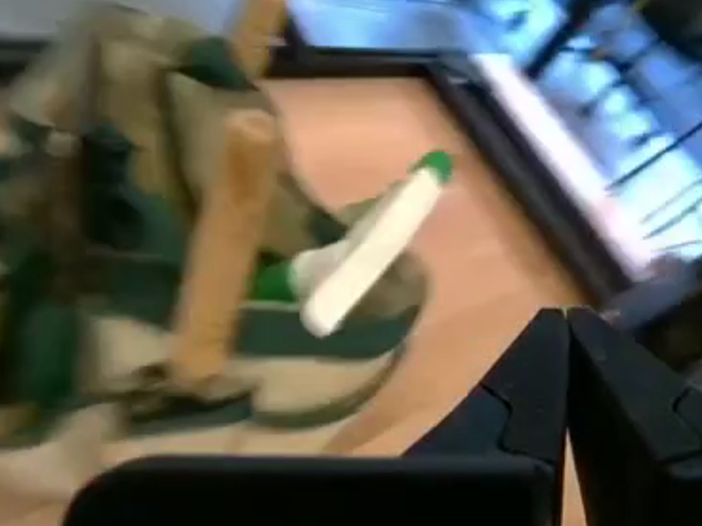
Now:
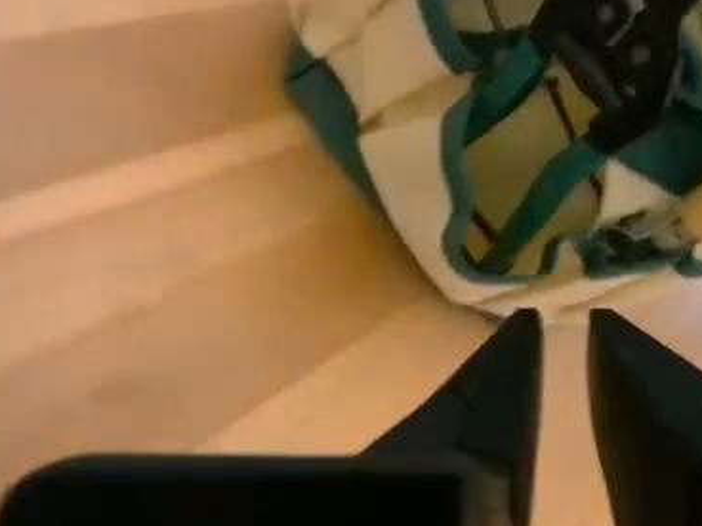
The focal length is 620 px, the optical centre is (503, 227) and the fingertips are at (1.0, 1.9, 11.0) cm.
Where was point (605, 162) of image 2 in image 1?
[103, 324]
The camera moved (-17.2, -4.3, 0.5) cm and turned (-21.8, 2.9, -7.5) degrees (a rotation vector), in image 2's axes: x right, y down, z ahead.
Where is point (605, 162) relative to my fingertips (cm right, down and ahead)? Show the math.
Same point in image 1: (103, 324)
Lens distortion: small
Without the rotation = (103, 324) rotated by (21.8, -2.9, 7.5) degrees = (50, 25)
Disparity in x = 50 - 605 = -555 px
Pixels from centre = 50 - 503 = -453 px
Depth = (focal length · move right - pixels from centre · move ahead) / disparity = (620 · (-17.2) - (-453) · 0.5) / (-555) = (-10664 - (-226.5)) / (-555) = -10437.5 / (-555) = 18.8 cm
Right of the camera = (x - centre x) · depth / focal length = (605 - 503) · 18.8 / 620 = 3.1 cm
Down from the camera = (y - centre y) · depth / focal length = (162 - 227) · 18.8 / 620 = -2.0 cm
Offset = (right, down, depth) - fingertips = (3.1, -2.0, 18.8) - (1.0, 1.9, 11.0) = (2.1, -3.9, 7.8) cm
Between the fingers? no
